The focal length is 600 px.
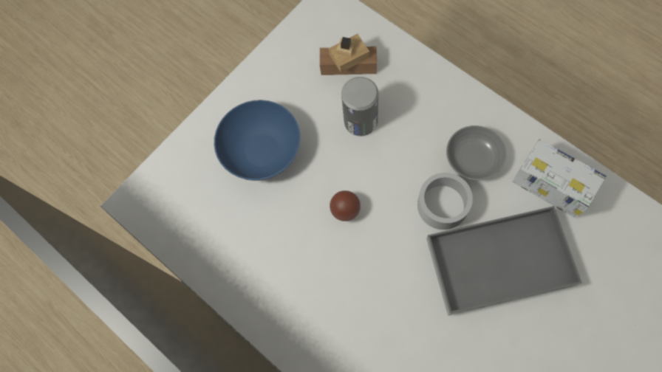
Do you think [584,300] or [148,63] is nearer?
[584,300]

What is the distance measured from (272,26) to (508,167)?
1.447m

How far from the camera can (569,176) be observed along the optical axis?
1.042 meters

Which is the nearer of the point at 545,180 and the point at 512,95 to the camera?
the point at 545,180

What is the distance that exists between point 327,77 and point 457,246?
0.422 metres

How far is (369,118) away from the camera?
1.095 m

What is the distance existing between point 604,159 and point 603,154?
0.019m

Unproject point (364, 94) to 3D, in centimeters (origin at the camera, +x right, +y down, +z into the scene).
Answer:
(5.9, -16.1, 106.0)

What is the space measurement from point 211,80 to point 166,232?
124.5 centimetres

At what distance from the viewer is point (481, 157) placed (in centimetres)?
113.3

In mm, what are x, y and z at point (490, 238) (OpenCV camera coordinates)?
(285, 95, 1084)

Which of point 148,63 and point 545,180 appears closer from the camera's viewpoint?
point 545,180

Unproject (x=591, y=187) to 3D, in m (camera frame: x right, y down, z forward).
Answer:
(0.445, 0.003, 1.033)

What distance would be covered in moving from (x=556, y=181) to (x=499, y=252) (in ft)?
0.517

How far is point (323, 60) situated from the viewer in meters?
1.176

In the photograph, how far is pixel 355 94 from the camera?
106.1 centimetres

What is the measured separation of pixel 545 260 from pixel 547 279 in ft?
0.107

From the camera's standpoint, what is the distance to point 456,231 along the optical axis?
107.6 centimetres

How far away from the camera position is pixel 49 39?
2373mm

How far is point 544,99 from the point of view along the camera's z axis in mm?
2159

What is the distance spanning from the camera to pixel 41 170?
2.193 m
